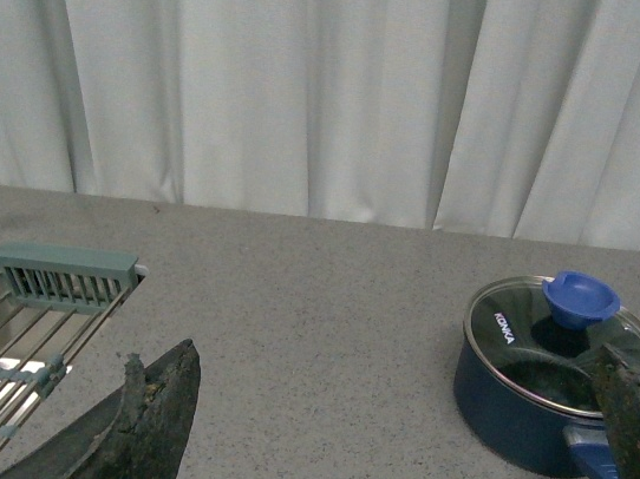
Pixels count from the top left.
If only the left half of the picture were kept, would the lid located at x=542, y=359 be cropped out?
yes
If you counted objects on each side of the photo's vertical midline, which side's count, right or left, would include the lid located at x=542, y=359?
right
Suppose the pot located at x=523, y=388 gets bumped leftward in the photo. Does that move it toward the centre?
yes
